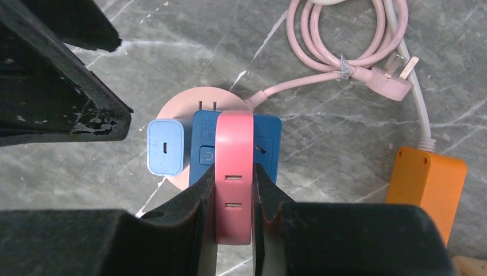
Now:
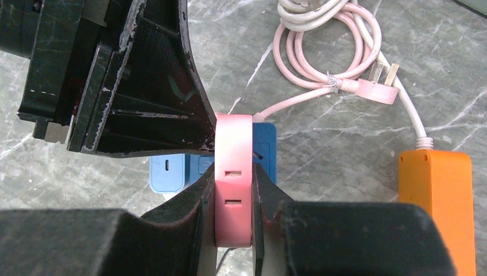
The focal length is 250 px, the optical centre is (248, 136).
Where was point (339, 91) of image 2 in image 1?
[350, 78]
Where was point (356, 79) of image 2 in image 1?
[370, 67]
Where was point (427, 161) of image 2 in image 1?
[426, 165]
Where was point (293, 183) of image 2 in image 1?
[290, 164]
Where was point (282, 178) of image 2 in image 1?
[280, 159]
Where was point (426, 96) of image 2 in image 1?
[438, 91]
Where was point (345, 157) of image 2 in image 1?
[344, 144]
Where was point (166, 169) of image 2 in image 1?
[165, 152]
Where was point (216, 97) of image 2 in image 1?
[220, 68]
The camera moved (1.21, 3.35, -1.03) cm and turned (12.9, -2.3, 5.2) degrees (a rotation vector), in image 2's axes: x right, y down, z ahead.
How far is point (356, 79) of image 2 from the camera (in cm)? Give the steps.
Match in image 1: (370, 67)
Lens distortion: small
Corrected for the turn = (370, 67) rotated by (-12.9, 2.3, -5.2) degrees = (373, 113)
Shift in y = 113 - 79 = 34 px
Pixels from centre = 113 - 136 = -23 px
Depth = (focal length * move down - pixels from centre * move ahead) / shift = (250 * 3.35 - (-23) * (-1.03)) / 34 = (837.5 - 23.69) / 34 = 813.81 / 34 = 23.9 cm
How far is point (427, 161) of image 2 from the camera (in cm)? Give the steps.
Match in image 1: (426, 165)
Lens distortion: small
Corrected for the turn = (426, 165) rotated by (-12.9, 2.3, -5.2) degrees = (455, 208)
Shift in y = 208 - 161 = 47 px
Pixels from centre = 208 - 136 = 72 px
Depth = (focal length * move down - pixels from centre * move ahead) / shift = (250 * 3.35 - 72 * (-1.03)) / 47 = (837.5 - (-74.16)) / 47 = 911.66 / 47 = 19.4 cm
